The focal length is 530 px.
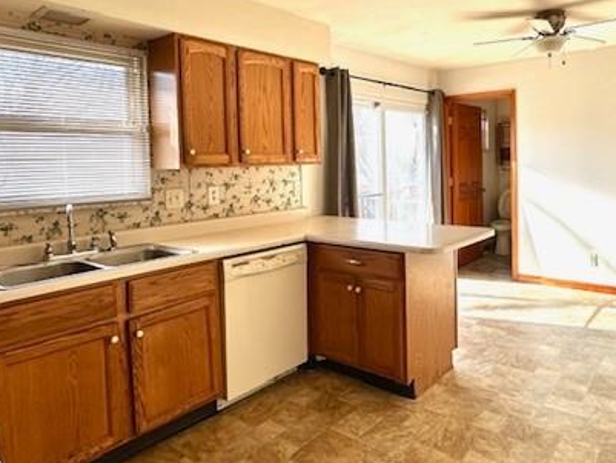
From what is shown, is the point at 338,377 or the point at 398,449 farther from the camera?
the point at 338,377

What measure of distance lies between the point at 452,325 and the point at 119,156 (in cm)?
224

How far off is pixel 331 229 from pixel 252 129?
0.79 meters

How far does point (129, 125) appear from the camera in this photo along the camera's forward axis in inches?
119

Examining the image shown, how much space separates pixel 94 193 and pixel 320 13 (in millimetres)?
1934

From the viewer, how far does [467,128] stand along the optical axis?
652 centimetres

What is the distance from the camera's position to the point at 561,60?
5179 mm

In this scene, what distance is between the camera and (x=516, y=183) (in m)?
5.62

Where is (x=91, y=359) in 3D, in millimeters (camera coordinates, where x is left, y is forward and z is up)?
(907, 2203, -535)

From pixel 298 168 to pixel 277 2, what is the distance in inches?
49.1

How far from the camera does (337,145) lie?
4.37 m

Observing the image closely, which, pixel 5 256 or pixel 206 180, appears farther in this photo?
pixel 206 180

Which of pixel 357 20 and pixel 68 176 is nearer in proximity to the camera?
pixel 68 176

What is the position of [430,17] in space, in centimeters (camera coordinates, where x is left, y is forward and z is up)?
(-88, 385, 153)

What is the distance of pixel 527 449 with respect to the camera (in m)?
2.42

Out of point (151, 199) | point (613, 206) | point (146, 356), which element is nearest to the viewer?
point (146, 356)

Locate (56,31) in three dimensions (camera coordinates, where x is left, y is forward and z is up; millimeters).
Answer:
(1263, 2667, 999)

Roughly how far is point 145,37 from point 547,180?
4.15 metres

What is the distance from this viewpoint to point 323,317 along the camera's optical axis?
3236 millimetres

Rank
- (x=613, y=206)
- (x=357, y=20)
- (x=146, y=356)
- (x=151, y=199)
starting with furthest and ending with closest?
(x=613, y=206)
(x=357, y=20)
(x=151, y=199)
(x=146, y=356)

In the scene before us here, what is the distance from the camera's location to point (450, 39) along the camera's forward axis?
453cm

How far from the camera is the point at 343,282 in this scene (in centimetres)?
310

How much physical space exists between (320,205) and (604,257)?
2819 mm
